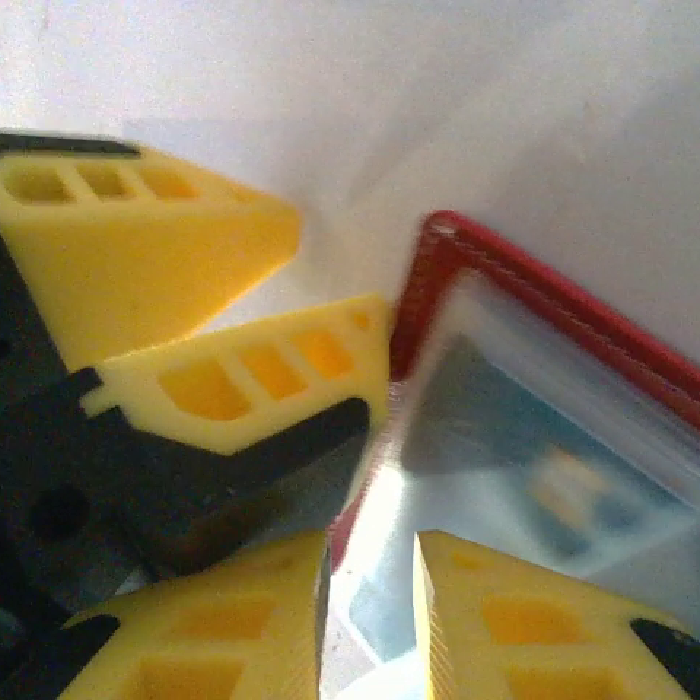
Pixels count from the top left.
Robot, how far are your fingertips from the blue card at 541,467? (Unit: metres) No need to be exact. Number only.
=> 0.03
